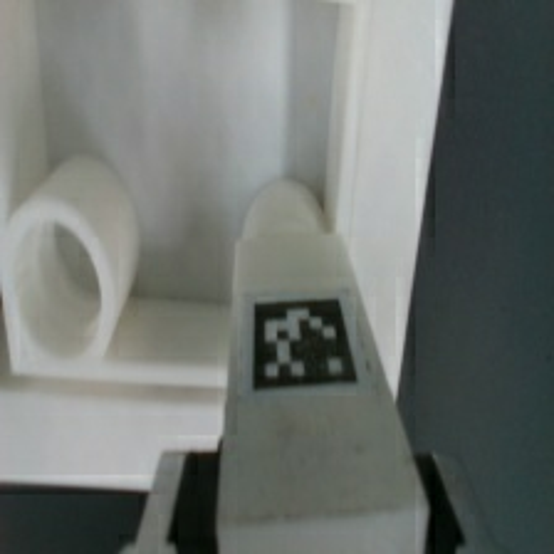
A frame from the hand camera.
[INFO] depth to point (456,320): 15 centimetres
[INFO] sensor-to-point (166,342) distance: 13 centimetres
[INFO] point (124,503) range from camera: 17 centimetres
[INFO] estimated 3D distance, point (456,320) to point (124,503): 14 centimetres
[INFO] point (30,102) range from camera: 12 centimetres
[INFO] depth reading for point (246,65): 13 centimetres
